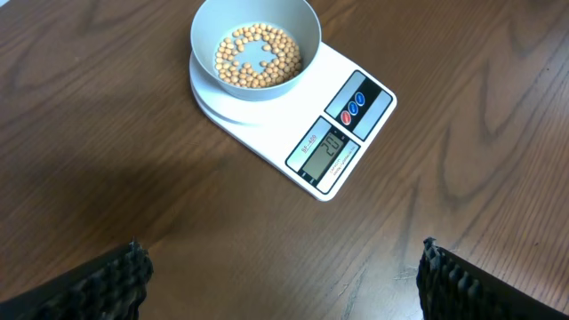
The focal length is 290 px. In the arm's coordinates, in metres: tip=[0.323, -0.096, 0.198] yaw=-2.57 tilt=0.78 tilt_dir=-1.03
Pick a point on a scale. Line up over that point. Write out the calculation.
Scale: at (308, 130)
Going straight down, the gripper lands at: (278, 257)
Gap right in the image ~ 0.029 m
Gap up in the image ~ 0.129 m
Image right, in the arm's axes = (cos(yaw), sin(yaw)) = (cos(-2.57), sin(-2.57)) = (-0.841, -0.541)
Image up, in the arm's axes = (-sin(yaw), cos(yaw)) = (0.541, -0.841)
Move = gap right * image right + gap up * image up = 0.029 * (-0.841, -0.541) + 0.129 * (0.541, -0.841) = (0.045, -0.124) m
Target = tip + move = (0.323, -0.096) + (0.045, -0.124) = (0.368, -0.220) m
Length of the move = sqrt(0.045**2 + (-0.124)**2) = 0.132 m
Lined up already (within 0.02 m)? 0.132 >= 0.02, so no
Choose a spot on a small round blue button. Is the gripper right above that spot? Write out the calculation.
Small round blue button: at (360, 99)
Going straight down, the gripper lands at: (278, 257)
Gap right in the image ~ 0.088 m
Gap up in the image ~ 0.169 m
Image right, in the arm's axes = (cos(yaw), sin(yaw)) = (cos(-2.57), sin(-2.57)) = (-0.841, -0.541)
Image up, in the arm's axes = (-sin(yaw), cos(yaw)) = (0.541, -0.841)
Move = gap right * image right + gap up * image up = 0.088 * (-0.841, -0.541) + 0.169 * (0.541, -0.841) = (0.017, -0.190) m
Target = tip + move = (0.323, -0.096) + (0.017, -0.190) = (0.340, -0.286) m
Length of the move = sqrt(0.017**2 + (-0.190)**2) = 0.191 m
Lined up (within 0.02 m)? 0.191 >= 0.02, so no
